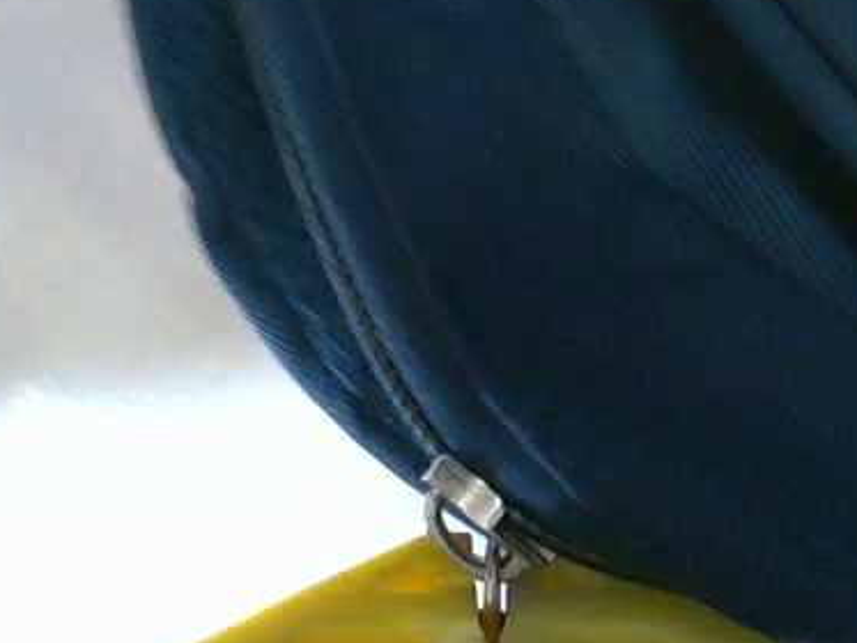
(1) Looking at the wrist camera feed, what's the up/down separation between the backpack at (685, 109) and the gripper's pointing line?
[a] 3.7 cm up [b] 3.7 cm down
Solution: [a] 3.7 cm up
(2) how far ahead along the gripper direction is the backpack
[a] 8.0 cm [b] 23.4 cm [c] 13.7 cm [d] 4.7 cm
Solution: [d] 4.7 cm
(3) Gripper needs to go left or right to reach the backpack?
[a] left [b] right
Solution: [b] right
